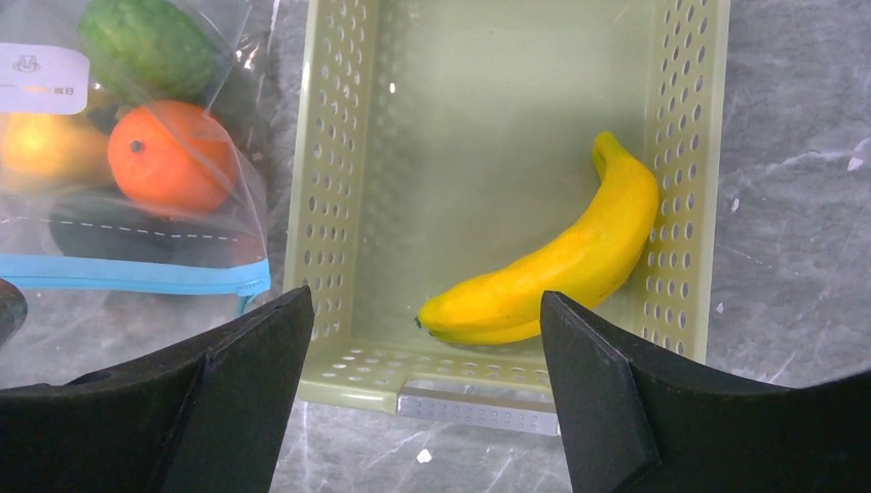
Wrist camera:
1. A gripper heading camera-right to come level with the avocado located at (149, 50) halts here. Which error is this, stopped short or overshot?
overshot
2. Which of the image's two halves, left or right, should you print if you want the avocado out of the print?
right
